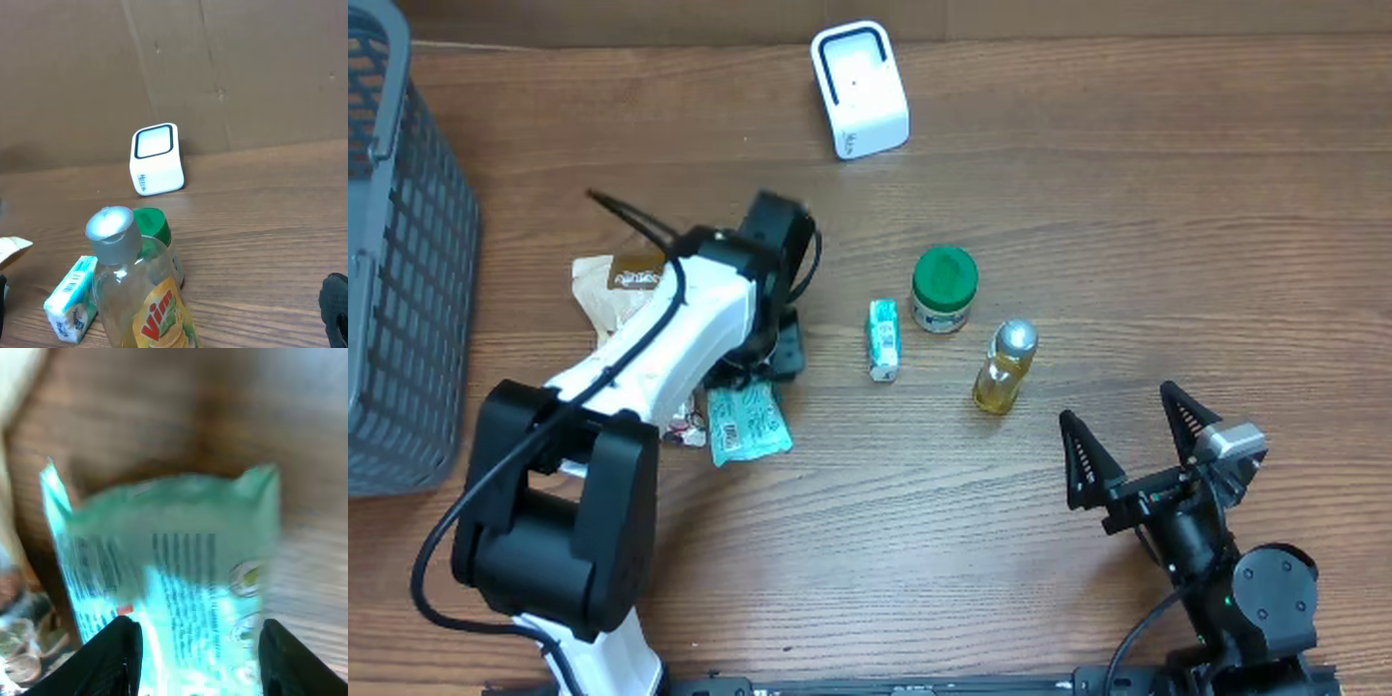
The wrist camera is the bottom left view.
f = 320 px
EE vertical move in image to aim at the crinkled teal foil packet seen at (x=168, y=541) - up
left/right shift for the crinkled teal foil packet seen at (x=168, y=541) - left by 8 mm
